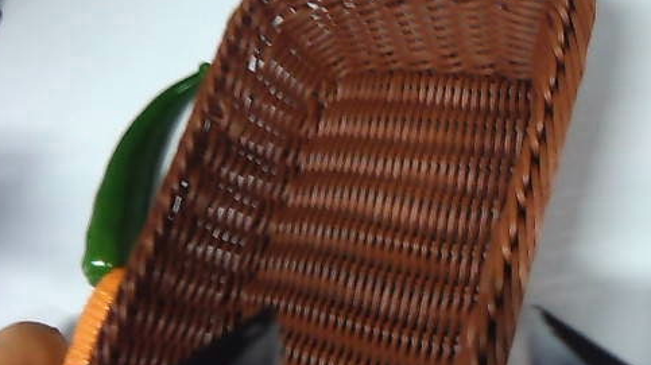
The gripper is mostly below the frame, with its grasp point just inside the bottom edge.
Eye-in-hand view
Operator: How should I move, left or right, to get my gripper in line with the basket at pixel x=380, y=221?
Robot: Pretty sure it's left.
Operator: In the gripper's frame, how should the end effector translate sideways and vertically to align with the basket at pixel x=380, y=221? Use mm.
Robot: You'd move 12 millimetres to the left and 45 millimetres down.
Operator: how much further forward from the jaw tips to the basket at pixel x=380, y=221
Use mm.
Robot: 176 millimetres or so.
